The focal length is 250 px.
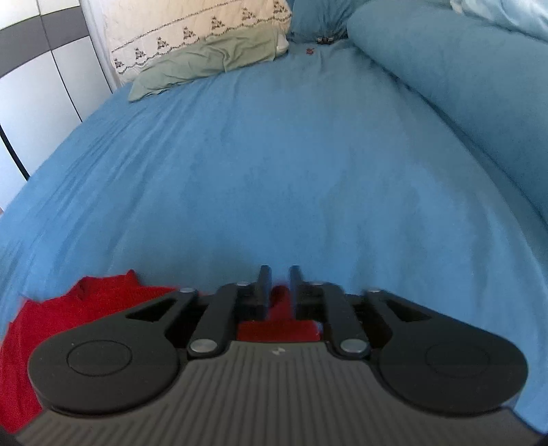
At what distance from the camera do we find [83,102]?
1007 mm

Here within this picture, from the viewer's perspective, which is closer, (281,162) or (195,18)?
(281,162)

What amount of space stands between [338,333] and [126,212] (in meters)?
0.277

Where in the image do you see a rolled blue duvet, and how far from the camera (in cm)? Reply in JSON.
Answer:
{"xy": [462, 85], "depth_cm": 23.4}

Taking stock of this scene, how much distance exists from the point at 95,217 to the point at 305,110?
12.89 inches

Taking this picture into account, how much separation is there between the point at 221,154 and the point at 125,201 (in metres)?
0.136

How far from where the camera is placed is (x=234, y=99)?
461mm

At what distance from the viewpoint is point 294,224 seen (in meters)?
0.201

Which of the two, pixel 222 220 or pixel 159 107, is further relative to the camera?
pixel 159 107

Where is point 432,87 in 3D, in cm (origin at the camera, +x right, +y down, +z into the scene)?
(23.8, -19.5, 30.1)

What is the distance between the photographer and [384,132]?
0.883 feet

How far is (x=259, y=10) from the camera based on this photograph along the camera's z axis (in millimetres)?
844

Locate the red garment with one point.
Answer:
(102, 302)

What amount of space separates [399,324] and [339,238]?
0.398ft

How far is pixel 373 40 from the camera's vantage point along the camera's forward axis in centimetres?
44.7

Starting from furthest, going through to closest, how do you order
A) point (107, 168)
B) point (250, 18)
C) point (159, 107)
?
point (250, 18) > point (159, 107) > point (107, 168)

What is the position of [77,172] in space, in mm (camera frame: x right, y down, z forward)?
(-409, -86, 395)

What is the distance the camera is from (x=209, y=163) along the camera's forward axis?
29.6cm

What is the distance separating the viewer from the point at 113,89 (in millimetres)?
1227
